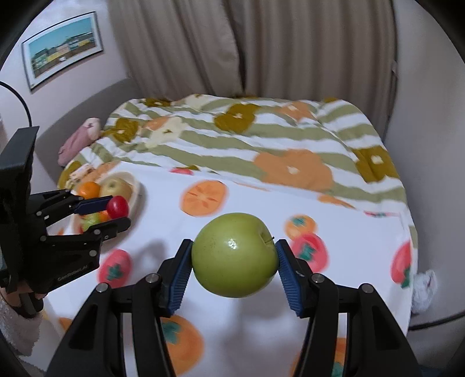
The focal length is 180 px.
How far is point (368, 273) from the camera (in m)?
0.177
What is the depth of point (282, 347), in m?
0.143
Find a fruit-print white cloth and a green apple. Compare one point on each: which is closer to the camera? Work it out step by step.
Fruit-print white cloth: at (254, 335), depth ≈ 15.9 cm
Green apple: at (234, 255), depth ≈ 9.0 cm
Depths: 9.0 < 15.9
Closer to the camera: green apple
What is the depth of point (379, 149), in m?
0.554
